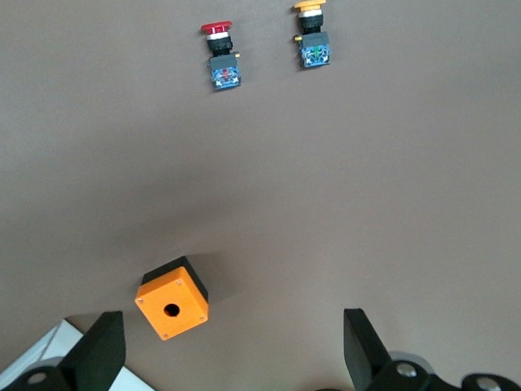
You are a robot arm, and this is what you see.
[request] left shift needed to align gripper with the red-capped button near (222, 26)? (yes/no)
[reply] Yes.
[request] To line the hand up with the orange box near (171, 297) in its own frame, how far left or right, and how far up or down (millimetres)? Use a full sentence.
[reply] To center the orange box near (171, 297) on the tool axis, the gripper moves 103 millimetres to the left and 136 millimetres down.
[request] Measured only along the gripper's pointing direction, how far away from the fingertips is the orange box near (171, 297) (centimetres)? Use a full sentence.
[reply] The forward distance from the fingertips along the gripper's axis to the orange box near (171, 297) is 32.6 centimetres.
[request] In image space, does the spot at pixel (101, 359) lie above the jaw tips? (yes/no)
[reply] No.
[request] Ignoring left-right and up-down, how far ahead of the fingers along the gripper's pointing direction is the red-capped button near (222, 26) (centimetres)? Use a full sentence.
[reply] The forward distance from the fingertips along the gripper's axis to the red-capped button near (222, 26) is 30.1 centimetres.
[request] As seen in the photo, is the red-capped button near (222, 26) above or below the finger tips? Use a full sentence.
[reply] In the photo, the red-capped button near (222, 26) is above the finger tips.
